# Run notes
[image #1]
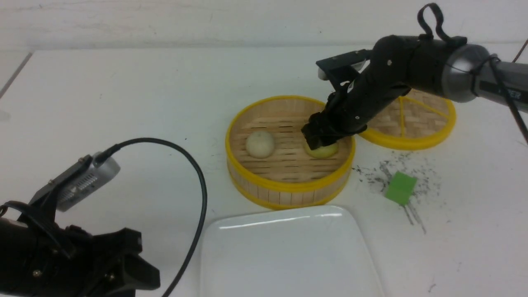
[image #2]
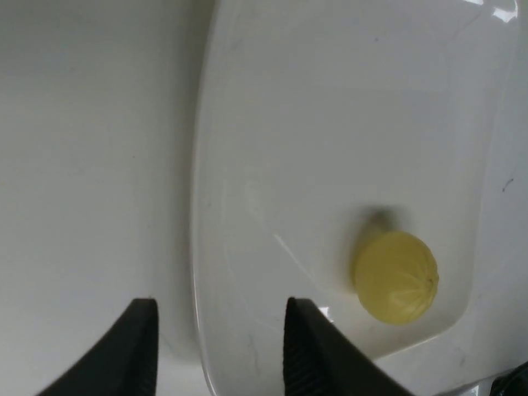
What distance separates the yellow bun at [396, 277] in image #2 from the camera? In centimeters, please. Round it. The camera depth at the yellow bun at [396, 277] in image #2 is 28 cm.
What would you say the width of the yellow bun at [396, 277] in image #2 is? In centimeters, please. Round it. The yellow bun at [396, 277] in image #2 measures 5 cm across.
